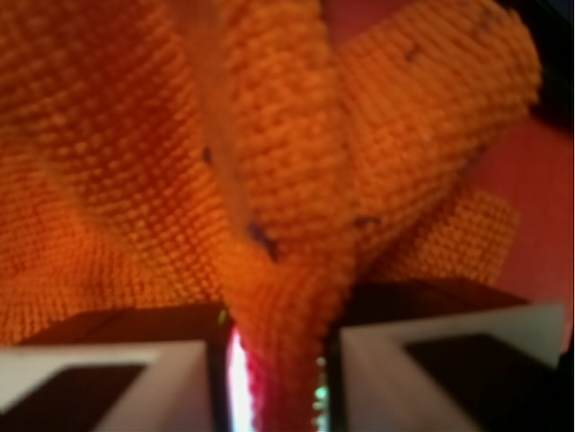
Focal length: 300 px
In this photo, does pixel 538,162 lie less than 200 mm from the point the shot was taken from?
Yes.
